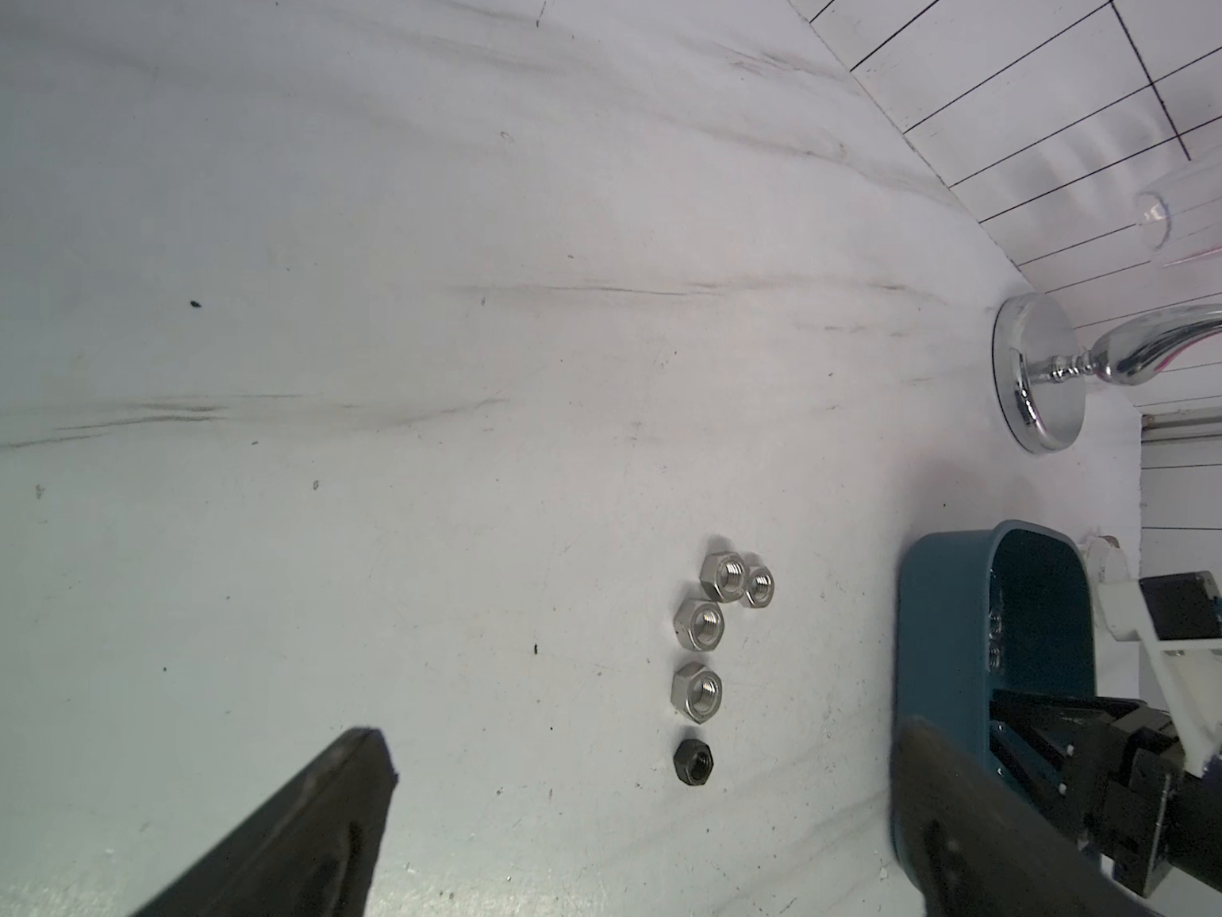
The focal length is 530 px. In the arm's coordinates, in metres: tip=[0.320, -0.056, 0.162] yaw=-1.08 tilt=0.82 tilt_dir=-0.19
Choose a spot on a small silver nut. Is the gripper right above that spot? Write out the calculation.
Small silver nut: pixel (696, 683)
Spot straight below the gripper: (413, 619)
Offset right in the image ≈ 0.146 m
Offset up in the image ≈ -0.045 m
Image right, in the arm's axes = (cos(yaw), sin(yaw)) = (cos(-1.08), sin(-1.08)) = (0.471, -0.882)
Image up, in the arm's axes = (-sin(yaw), cos(yaw)) = (0.882, 0.471)
Move = offset right · image right + offset up · image up = 0.146 · (0.471, -0.882) + (-0.045) · (0.882, 0.471) = (0.029, -0.150) m
Goal = tip + move = (0.320, -0.056) + (0.029, -0.150) = (0.349, -0.206) m
Length of the move = √(0.029² + (-0.150)²) = 0.153 m
Lined up (within 0.02 m)? 0.153 ≥ 0.02, so no
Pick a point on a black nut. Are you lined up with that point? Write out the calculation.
Black nut: pixel (690, 760)
Spot straight below the gripper: (413, 619)
Offset right in the image ≈ 0.135 m
Offset up in the image ≈ -0.076 m
Image right, in the arm's axes = (cos(yaw), sin(yaw)) = (cos(-1.08), sin(-1.08)) = (0.471, -0.882)
Image up, in the arm's axes = (-sin(yaw), cos(yaw)) = (0.882, 0.471)
Move = offset right · image right + offset up · image up = 0.135 · (0.471, -0.882) + (-0.076) · (0.882, 0.471) = (-0.003, -0.155) m
Goal = tip + move = (0.320, -0.056) + (-0.003, -0.155) = (0.317, -0.211) m
Length of the move = √((-0.003)² + (-0.155)²) = 0.155 m
Lined up (within 0.02 m)? 0.155 ≥ 0.02, so no
